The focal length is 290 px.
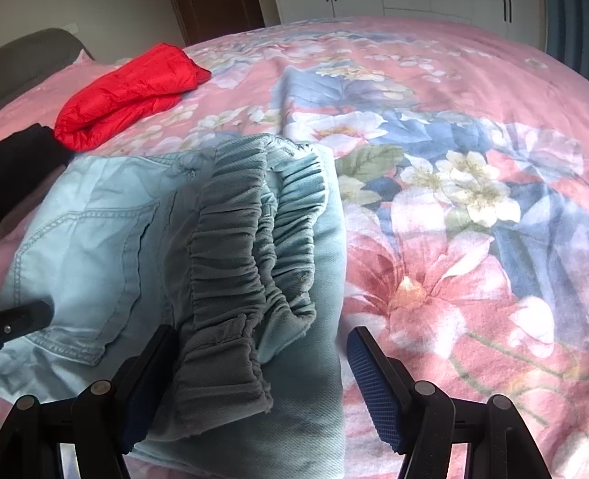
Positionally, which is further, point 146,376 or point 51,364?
point 51,364

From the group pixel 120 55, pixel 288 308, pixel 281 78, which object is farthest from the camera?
pixel 120 55

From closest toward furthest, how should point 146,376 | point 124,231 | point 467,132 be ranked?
point 146,376 → point 124,231 → point 467,132

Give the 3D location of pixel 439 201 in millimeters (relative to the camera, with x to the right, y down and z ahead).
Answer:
(86, -23, 155)

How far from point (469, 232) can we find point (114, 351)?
0.20 m

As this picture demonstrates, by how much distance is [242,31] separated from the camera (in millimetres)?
2499

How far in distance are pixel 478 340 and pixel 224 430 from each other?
0.359 feet

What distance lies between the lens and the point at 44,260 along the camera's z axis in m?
0.14

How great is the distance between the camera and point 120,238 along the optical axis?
0.506 ft

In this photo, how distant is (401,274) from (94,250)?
6.91 inches

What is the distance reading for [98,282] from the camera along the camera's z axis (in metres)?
0.14

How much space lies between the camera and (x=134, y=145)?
28.5 cm

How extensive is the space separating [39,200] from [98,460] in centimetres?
38.8

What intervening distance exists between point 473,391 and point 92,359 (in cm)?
17.6

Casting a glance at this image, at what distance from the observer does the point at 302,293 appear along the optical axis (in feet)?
0.36

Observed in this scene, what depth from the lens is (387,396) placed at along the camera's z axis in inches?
2.82

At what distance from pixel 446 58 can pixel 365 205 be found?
45.4 cm

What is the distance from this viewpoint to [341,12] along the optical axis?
1.64 meters

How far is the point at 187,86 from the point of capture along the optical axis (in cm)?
34.4

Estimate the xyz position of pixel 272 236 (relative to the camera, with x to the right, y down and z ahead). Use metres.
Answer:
(-0.010, -0.001, 0.126)

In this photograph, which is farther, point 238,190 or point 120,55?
point 120,55

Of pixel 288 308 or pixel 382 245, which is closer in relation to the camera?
pixel 288 308

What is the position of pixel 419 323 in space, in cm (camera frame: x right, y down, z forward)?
(5.5, 3.5, 11.4)
